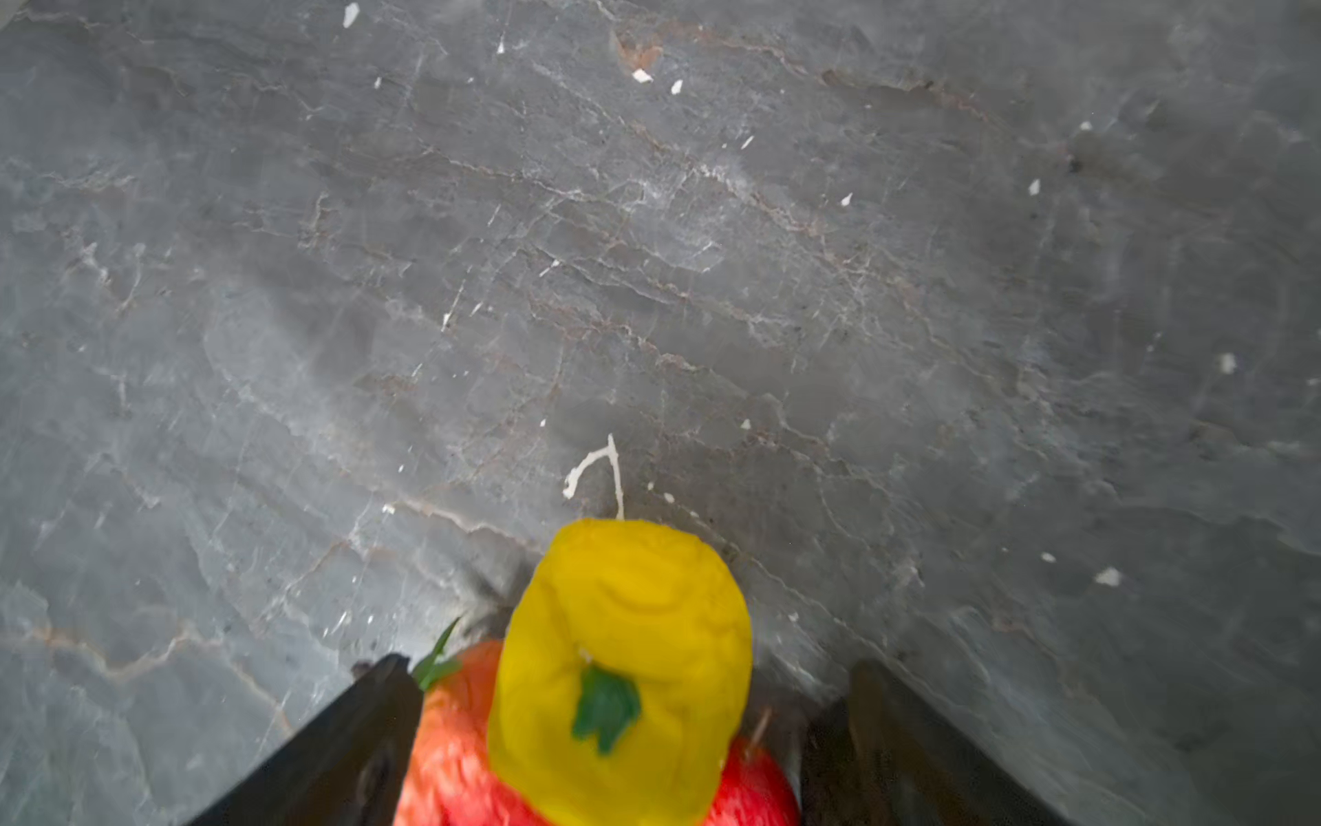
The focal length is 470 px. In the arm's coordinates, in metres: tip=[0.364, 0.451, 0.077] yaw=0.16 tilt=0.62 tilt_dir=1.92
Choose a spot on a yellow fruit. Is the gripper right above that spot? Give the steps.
Yellow fruit: pixel (621, 664)
Spot straight below the gripper: (638, 669)
Offset right in the picture ≈ -0.004 m
Offset up in the picture ≈ 0.001 m
Picture right, in the arm's axes = (cos(yaw), sin(yaw)) = (cos(0.16), sin(0.16)) = (0.987, 0.159)
Picture up, in the arm's axes = (-sin(yaw), cos(yaw)) = (-0.159, 0.987)
Move = offset right * picture right + offset up * picture up = -0.004 * (0.987, 0.159) + 0.001 * (-0.159, 0.987) = (-0.004, 0.000) m
Target = tip + move = (0.364, 0.451) + (-0.004, 0.000) = (0.360, 0.451) m
Distance to move = sqrt((-0.004)^2 + 0.000^2) = 0.004 m
Lined up (within 0.02 m)? 0.004 < 0.02, so yes
